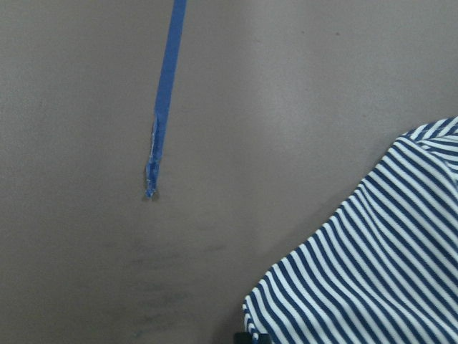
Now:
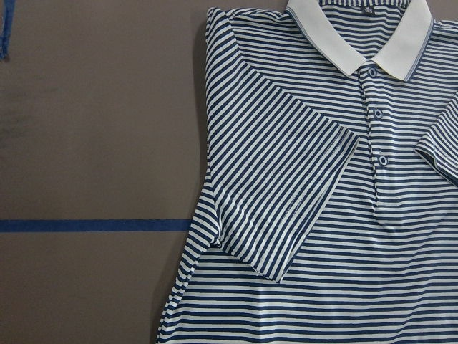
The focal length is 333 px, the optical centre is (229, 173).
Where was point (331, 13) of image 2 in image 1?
out of view
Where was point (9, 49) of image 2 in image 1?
[159, 182]
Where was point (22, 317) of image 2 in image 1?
out of view
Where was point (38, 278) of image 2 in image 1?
out of view
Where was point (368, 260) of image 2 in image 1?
out of view
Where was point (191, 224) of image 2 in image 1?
out of view
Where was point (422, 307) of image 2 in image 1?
out of view
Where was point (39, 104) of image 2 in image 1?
[199, 272]
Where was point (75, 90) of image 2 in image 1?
[250, 249]
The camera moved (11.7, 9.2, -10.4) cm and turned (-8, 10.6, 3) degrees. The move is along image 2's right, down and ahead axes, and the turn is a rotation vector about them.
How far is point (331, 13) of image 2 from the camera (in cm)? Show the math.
Match in image 1: out of view, so can't triangulate
Depth by eye: about 37.7 cm
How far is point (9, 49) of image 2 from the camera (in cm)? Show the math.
Match in image 1: (159, 182)
Lens distortion: small
Corrected for the turn = (159, 182) rotated by (8, -10.6, -3) degrees = (90, 140)
Shift in y = 140 - 49 = 91 px
Pixels from centre = 140 - 173 = -33 px
Depth = (focal length * move down - pixels from centre * move ahead) / shift = (333 * 9.2 - (-33) * (-10.4)) / 91 = (3063.6 - 343.2) / 91 = 2720.4 / 91 = 29.9 cm
